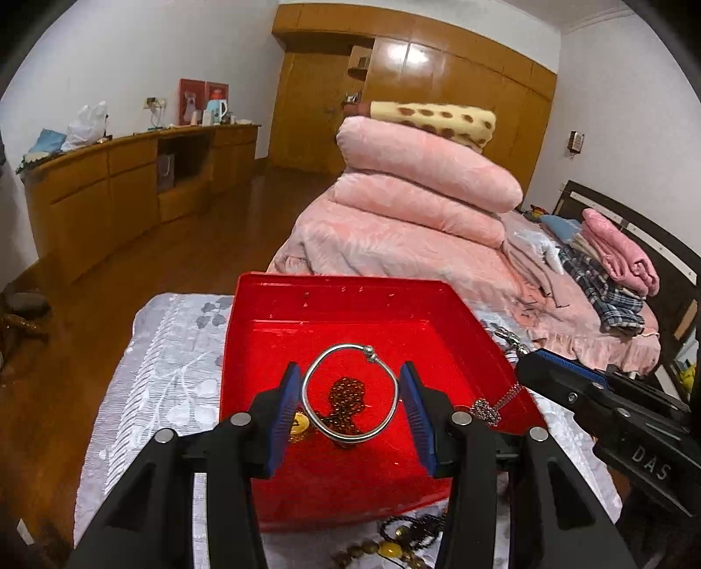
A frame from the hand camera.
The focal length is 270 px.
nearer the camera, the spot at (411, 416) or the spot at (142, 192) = The spot at (411, 416).
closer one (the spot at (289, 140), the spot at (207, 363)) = The spot at (207, 363).
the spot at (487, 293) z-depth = 704 mm.
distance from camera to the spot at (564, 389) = 91 mm.
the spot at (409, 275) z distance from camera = 708 mm.
